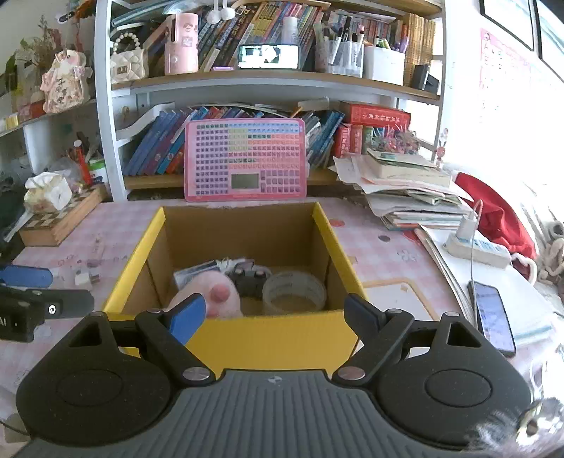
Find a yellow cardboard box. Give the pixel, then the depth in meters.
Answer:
(268, 335), 0.213 meters

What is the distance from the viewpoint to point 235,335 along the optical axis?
0.210m

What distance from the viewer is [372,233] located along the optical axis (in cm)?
53.9

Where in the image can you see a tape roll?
(294,292)

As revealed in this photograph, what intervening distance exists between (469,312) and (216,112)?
28.80 inches

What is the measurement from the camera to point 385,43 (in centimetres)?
48.7

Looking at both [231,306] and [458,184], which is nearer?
[231,306]

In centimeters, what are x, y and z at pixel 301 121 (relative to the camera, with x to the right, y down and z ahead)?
(7.6, -29.8, 64.7)

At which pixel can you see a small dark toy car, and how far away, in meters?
(249, 278), 0.357 meters

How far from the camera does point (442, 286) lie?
391 mm

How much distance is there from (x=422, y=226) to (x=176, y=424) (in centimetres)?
61.1

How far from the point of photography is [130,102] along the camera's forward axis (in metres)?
0.702

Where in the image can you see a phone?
[492,317]

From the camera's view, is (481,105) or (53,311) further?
(481,105)

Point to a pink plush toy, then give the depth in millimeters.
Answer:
(212, 292), 278 millimeters

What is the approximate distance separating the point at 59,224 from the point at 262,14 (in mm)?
730

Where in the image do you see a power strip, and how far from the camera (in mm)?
[476, 247], 429 mm

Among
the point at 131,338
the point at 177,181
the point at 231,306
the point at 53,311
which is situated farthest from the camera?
the point at 177,181

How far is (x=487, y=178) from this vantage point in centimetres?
87.0

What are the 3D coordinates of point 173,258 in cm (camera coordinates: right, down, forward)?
(-16.2, 3.9, 41.2)

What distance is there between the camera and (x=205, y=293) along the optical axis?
28.0 cm

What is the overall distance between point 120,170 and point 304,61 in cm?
57.0

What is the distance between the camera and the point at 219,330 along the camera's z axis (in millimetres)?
204
